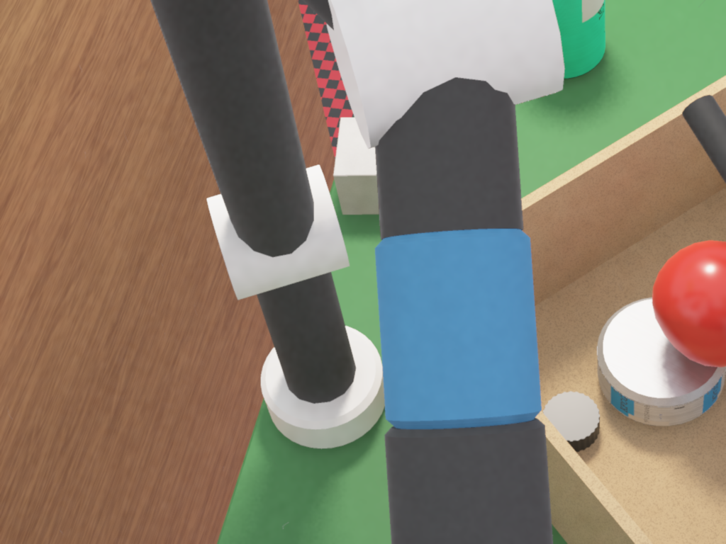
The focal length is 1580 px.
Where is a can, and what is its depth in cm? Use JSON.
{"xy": [651, 371], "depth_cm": 103.4}
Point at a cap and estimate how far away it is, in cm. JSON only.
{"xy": [574, 418], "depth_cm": 104.3}
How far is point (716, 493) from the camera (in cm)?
101.7
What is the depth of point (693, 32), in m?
1.243
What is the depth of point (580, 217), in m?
1.066
